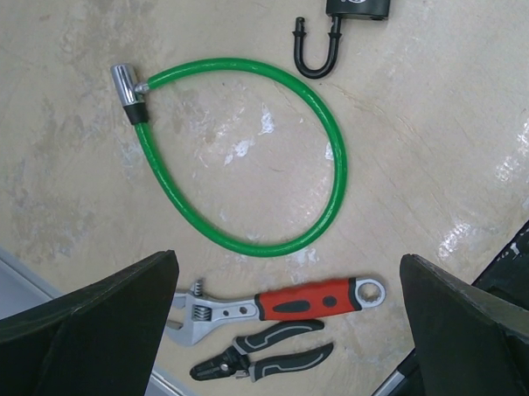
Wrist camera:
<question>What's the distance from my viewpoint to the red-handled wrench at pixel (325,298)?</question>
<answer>Around 37 centimetres.</answer>
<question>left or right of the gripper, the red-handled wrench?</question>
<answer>That's right.</answer>
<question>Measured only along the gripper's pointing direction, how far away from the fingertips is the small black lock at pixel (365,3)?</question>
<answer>It's 24 centimetres.</answer>
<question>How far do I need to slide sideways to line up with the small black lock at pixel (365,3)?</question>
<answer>6 centimetres to the right or so.</answer>
